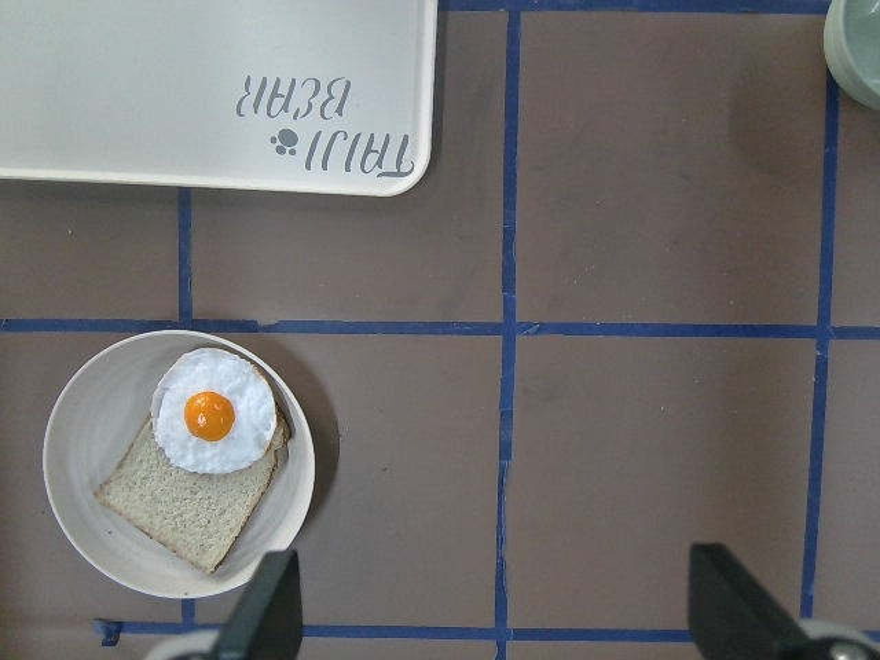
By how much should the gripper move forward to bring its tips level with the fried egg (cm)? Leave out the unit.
29.3
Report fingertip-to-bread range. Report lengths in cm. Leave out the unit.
37.9
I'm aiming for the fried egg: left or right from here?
left
